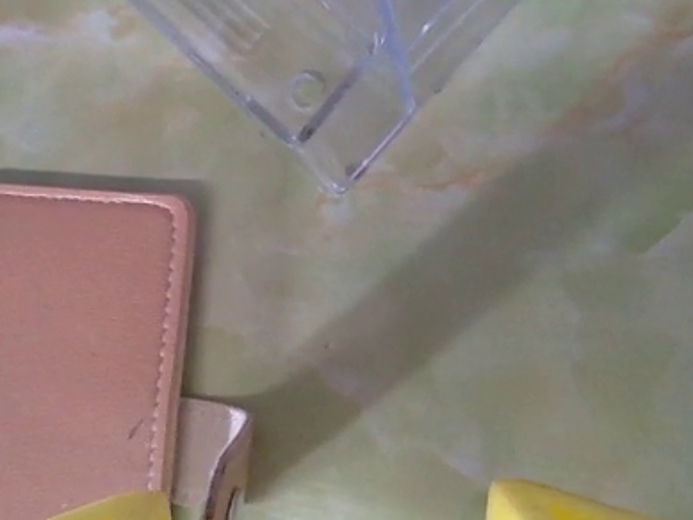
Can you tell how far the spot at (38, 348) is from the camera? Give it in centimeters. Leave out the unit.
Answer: 14.6
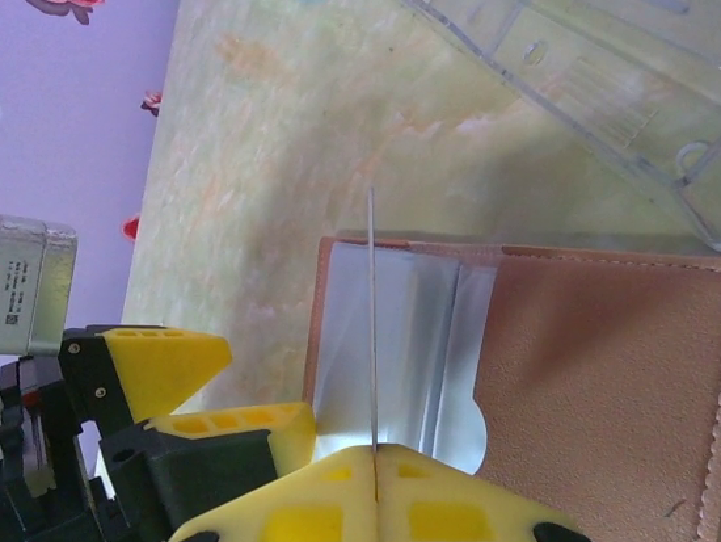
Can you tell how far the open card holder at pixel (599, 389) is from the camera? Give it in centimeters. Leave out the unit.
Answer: 11.5
